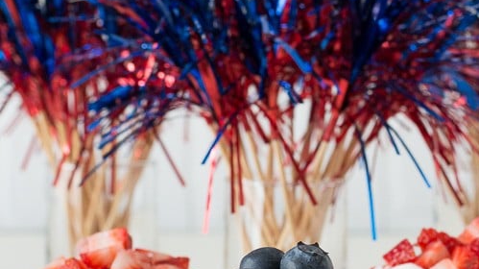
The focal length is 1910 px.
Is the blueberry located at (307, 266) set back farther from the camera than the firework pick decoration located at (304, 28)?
nope

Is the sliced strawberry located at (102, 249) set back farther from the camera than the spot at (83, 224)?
nope

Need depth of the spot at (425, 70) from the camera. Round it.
0.85 meters

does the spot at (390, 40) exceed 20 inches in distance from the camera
yep

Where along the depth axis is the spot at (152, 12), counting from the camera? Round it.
0.83 meters

